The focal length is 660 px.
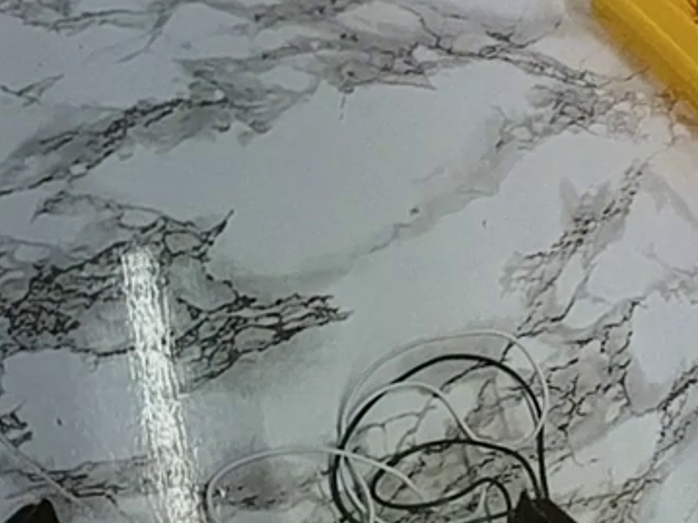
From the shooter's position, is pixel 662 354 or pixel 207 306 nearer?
pixel 207 306

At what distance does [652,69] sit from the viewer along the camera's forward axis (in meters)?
0.361

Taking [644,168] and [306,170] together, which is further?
[644,168]

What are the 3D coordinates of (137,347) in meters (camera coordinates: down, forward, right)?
(0.030, 0.217, -0.072)

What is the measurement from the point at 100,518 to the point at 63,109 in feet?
0.503

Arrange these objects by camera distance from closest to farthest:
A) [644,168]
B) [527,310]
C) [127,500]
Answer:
[127,500], [527,310], [644,168]

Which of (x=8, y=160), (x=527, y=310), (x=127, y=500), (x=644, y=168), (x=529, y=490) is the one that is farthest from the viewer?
(x=644, y=168)

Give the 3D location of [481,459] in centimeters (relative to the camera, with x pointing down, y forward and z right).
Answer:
(7.7, 24.7, 5.2)

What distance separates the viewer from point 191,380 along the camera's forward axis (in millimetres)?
220

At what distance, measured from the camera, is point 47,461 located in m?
0.194

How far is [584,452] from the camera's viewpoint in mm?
263

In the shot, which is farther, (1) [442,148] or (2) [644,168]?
(2) [644,168]

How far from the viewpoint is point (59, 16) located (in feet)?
0.809

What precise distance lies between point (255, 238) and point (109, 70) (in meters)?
0.092

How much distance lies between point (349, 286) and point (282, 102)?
8.3cm

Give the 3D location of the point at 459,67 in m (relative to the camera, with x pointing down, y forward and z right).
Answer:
(-0.094, 0.310, 0.055)

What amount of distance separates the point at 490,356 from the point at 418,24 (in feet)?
0.538

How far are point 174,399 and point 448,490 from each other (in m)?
0.107

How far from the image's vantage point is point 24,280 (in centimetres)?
21.0

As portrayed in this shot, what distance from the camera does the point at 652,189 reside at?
1.079 ft

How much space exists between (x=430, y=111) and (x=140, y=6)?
138 mm

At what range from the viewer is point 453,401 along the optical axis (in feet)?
0.822

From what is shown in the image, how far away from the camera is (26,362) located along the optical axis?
202 millimetres
